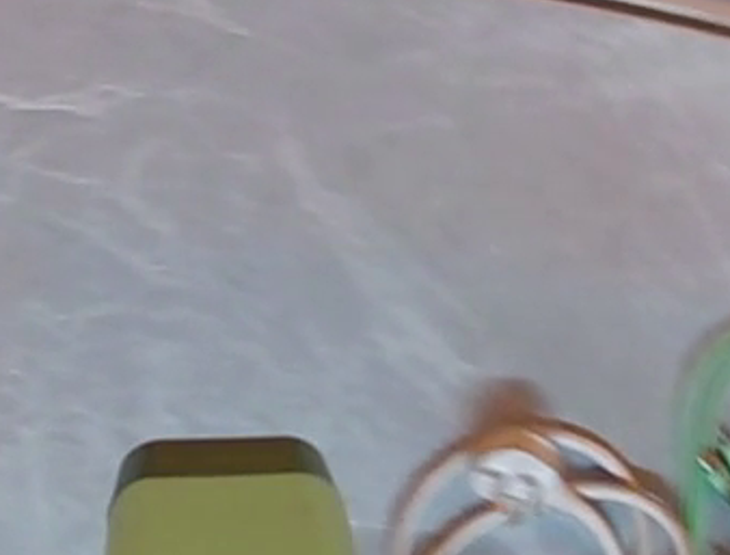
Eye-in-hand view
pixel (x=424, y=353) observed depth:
40.2 centimeters.
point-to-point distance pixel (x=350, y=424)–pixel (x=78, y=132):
18.2 centimeters.
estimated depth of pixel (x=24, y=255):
39.1 centimeters.
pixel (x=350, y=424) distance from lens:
39.3 centimeters.
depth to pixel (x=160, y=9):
41.9 centimeters.
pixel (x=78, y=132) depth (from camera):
40.4 centimeters.
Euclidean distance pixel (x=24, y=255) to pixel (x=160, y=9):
13.5 centimeters.
